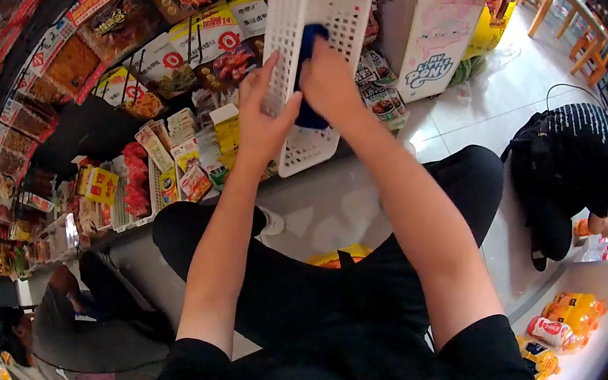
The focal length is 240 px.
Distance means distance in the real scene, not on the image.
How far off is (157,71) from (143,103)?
0.120 metres

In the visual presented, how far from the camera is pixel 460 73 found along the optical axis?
74.8 centimetres

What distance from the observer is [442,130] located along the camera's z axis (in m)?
0.826

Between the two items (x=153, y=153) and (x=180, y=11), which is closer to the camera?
(x=180, y=11)

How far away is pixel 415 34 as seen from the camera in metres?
0.459

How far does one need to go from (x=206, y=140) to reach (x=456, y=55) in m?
0.862

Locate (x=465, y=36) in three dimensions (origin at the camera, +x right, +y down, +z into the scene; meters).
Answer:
(0.508, -0.463, 0.486)

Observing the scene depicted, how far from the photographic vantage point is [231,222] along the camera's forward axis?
0.312 meters

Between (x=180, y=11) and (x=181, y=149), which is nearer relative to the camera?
(x=180, y=11)

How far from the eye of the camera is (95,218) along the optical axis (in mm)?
728

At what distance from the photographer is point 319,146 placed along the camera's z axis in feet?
1.367

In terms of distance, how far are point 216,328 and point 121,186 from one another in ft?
2.841

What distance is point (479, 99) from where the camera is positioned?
2.726ft

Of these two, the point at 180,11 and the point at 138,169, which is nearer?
the point at 180,11

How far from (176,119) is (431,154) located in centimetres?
91.9

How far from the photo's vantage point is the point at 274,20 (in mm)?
246

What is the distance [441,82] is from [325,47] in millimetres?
697

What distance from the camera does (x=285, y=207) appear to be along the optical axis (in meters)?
1.039

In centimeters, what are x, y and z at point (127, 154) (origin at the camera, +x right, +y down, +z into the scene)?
(-67.2, -13.4, 71.7)

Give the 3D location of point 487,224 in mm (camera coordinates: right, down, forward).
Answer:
(334, 63, 333)

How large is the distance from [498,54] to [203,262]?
119.9 cm
